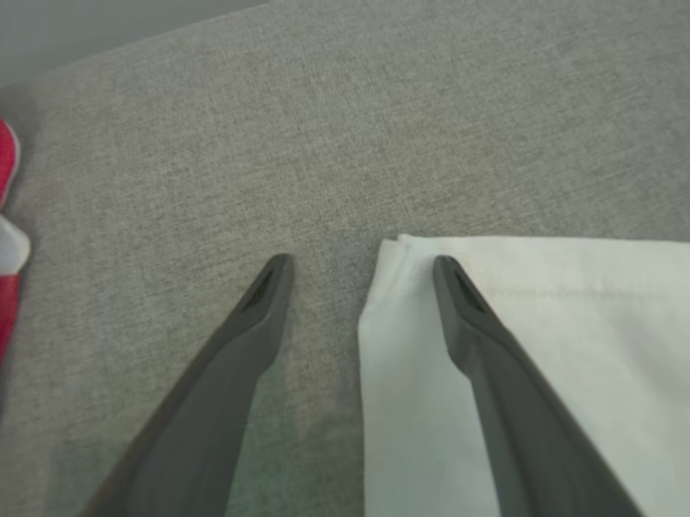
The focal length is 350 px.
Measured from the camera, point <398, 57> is 122 mm away.
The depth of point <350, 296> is 101 mm.
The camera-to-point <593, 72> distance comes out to 117 mm.
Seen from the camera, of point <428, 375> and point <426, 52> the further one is point <426, 52>.
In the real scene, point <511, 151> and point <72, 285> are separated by 140 mm, point to point.
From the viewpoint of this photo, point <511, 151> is 110 mm away.
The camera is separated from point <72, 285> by 103 mm.
